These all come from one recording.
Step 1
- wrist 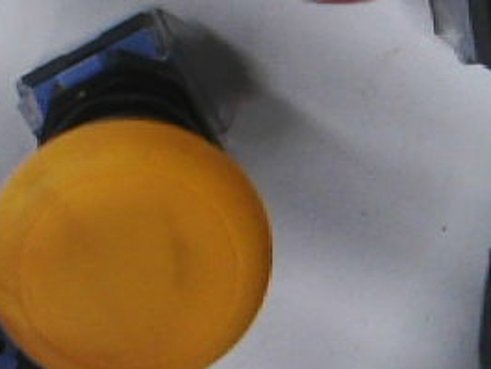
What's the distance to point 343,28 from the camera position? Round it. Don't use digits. Nineteen centimetres.
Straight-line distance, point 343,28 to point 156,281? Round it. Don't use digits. Nine centimetres.
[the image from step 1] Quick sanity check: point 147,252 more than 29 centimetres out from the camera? No.
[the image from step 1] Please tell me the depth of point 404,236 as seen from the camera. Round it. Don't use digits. Twenty-one centimetres.
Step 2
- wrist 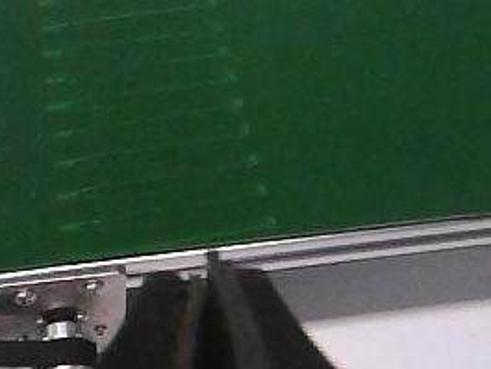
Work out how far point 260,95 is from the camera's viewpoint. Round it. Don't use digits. Thirty-eight centimetres.
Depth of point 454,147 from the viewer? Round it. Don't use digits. Thirty-seven centimetres.
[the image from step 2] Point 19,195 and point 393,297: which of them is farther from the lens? Point 393,297.
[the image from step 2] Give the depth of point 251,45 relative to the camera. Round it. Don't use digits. Forty centimetres.
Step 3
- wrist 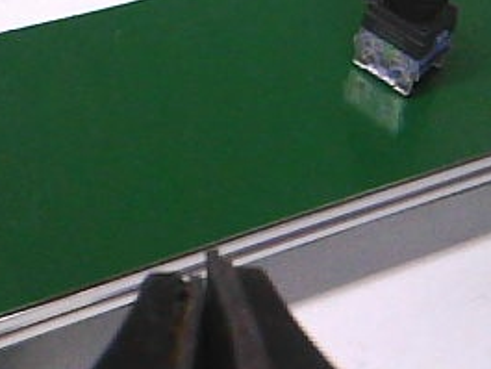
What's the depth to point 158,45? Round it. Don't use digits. Forty-three centimetres.
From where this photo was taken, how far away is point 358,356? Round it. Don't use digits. Forty-one centimetres.
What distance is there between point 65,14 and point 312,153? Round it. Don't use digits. Twenty-two centimetres.
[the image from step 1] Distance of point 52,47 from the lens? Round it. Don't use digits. Eighteen centimetres.
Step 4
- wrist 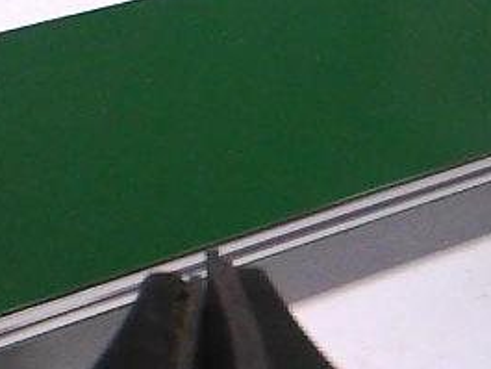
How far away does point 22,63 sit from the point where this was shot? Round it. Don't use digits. Forty-one centimetres.
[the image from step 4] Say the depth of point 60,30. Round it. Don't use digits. Forty-three centimetres.
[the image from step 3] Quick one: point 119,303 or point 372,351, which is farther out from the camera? Point 372,351.
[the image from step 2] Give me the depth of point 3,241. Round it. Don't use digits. Thirty-three centimetres.
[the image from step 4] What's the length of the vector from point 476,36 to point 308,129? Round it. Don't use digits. Eleven centimetres.
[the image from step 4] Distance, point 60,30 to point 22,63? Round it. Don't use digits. Three centimetres.
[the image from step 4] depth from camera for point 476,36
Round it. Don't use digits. Forty-five centimetres.
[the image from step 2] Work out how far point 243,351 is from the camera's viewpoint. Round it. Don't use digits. Ten centimetres.
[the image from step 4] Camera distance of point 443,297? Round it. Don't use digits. Forty-four centimetres.
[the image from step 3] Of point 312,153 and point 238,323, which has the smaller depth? Point 238,323.
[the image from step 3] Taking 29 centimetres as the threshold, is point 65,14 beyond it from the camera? Yes.
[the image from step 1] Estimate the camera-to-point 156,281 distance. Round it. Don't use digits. Twelve centimetres.
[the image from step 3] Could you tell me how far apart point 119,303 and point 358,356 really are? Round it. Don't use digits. Twelve centimetres.
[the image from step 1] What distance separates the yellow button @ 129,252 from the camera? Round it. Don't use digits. Twelve centimetres.
